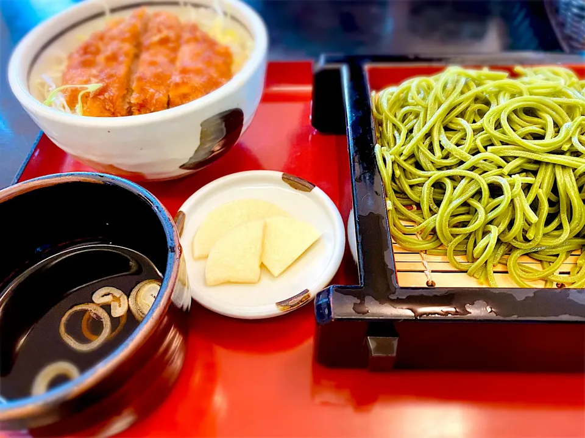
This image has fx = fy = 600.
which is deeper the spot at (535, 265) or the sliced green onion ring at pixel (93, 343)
spot at (535, 265)
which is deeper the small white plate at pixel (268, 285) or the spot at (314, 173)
spot at (314, 173)
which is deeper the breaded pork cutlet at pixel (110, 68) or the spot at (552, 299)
breaded pork cutlet at pixel (110, 68)
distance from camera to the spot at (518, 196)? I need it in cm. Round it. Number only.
32
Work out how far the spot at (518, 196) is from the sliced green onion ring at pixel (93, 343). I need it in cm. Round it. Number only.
23
